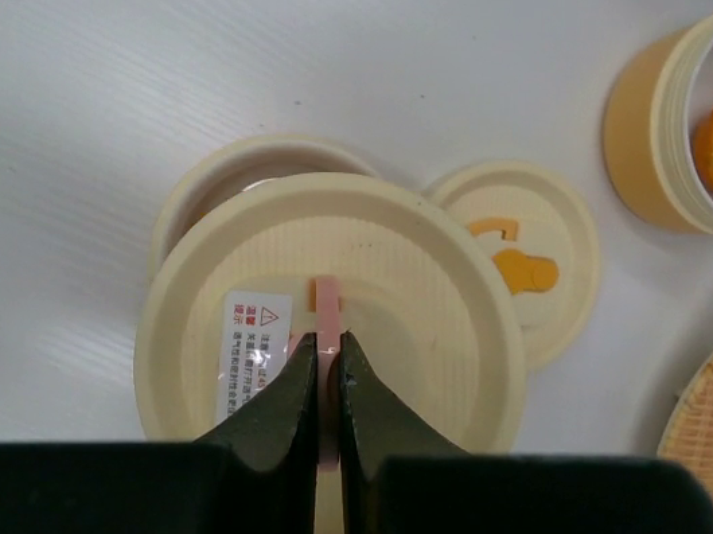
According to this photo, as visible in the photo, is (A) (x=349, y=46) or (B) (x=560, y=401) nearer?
(A) (x=349, y=46)

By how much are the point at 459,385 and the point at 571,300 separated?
6.06 inches

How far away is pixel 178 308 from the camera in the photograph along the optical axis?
0.505 feet

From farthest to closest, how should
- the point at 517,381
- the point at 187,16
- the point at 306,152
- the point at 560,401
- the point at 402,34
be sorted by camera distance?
1. the point at 560,401
2. the point at 402,34
3. the point at 187,16
4. the point at 306,152
5. the point at 517,381

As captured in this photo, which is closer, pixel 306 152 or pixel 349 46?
pixel 306 152

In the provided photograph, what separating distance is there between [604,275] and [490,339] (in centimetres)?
18.2

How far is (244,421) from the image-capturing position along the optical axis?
0.291 ft

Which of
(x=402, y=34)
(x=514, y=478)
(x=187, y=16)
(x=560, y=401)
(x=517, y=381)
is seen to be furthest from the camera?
(x=560, y=401)

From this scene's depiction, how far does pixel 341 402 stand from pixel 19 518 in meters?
0.072

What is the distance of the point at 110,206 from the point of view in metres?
0.241

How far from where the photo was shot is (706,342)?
0.332m

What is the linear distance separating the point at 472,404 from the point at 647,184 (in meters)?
0.187

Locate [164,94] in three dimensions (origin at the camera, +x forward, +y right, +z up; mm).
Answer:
(243, -89, 80)

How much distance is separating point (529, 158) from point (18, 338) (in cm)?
27.2

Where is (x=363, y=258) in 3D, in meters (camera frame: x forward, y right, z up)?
(0.162, 0.002, 0.002)

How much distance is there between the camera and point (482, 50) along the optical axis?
280mm

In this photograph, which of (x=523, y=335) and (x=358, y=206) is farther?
(x=523, y=335)

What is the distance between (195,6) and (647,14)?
0.246 metres

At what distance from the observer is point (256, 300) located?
0.155 m

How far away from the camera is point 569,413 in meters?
0.312

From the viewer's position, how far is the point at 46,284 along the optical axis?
0.236m

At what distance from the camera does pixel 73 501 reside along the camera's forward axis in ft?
0.103

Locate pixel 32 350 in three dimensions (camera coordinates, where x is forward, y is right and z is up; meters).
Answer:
(0.237, -0.150, -0.039)
